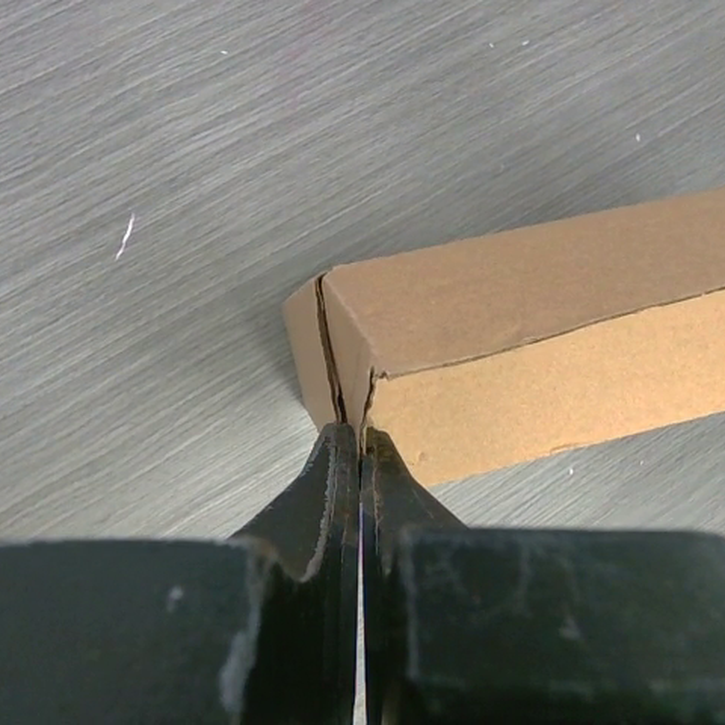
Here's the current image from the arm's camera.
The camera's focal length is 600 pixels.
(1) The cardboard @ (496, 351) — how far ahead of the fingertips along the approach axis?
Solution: 0.7 inches.
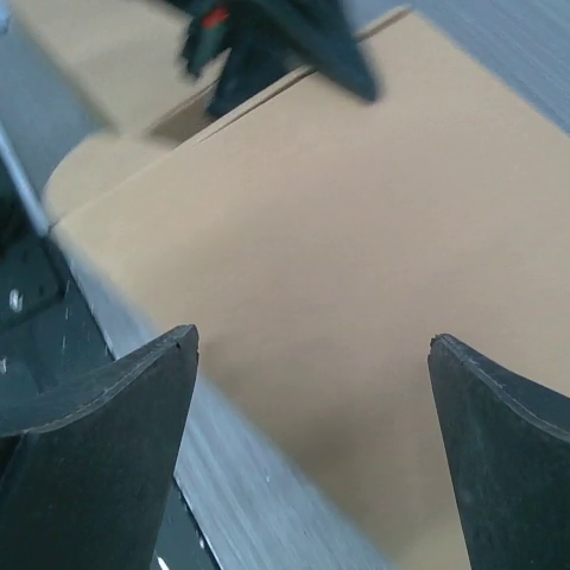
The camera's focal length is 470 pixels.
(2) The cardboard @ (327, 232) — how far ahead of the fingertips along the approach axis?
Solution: 2.9 inches.
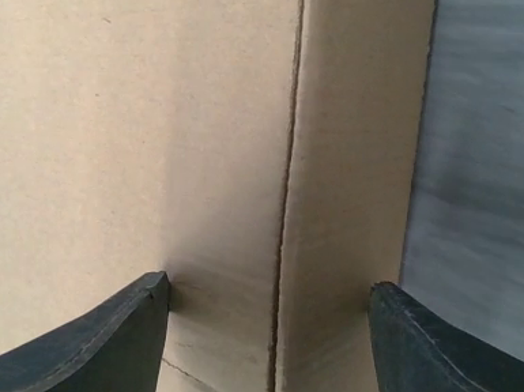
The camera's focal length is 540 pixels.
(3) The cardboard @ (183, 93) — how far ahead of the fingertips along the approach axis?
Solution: 1.4 inches.
